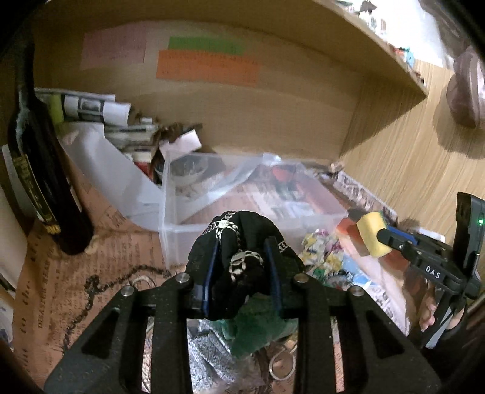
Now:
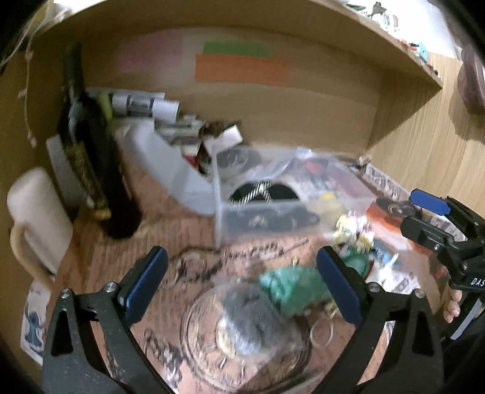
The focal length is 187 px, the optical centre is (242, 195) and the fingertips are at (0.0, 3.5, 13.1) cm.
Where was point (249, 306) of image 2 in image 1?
[198, 340]
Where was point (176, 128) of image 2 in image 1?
[129, 132]
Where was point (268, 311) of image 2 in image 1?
[219, 346]
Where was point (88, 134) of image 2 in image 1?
[35, 141]
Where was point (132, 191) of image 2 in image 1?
[82, 204]
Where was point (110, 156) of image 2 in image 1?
[57, 167]
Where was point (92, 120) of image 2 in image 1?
[37, 126]
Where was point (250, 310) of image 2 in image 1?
[199, 345]
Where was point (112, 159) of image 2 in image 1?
[59, 169]
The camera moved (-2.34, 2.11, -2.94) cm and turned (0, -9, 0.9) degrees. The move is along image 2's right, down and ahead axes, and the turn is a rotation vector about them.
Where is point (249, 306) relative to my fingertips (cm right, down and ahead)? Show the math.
Same point in image 1: (198, 340)
Lens distortion: too large to triangulate
Estimated depth ≈ 15.4 cm
Right of the camera ≈ 0.7 cm
Down from the camera ≈ 10.5 cm
From the fingertips = (right, down, depth) − fingertips = (0.7, 10.5, 15.4) − (0.0, 3.5, 13.1) = (0.7, 7.0, 2.3) cm
Would closing now pinch that exact spot? no
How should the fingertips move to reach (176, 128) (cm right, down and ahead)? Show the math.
Same point in image 1: (129, 132)
Lens distortion: too large to triangulate
Estimated depth ≈ 28.1 cm
Right of the camera ≈ -10.9 cm
Down from the camera ≈ -11.2 cm
From the fingertips = (right, down, depth) − fingertips = (-10.9, -11.2, 28.1) − (0.0, 3.5, 13.1) = (-10.9, -14.7, 15.0) cm
Would closing now pinch that exact spot? no
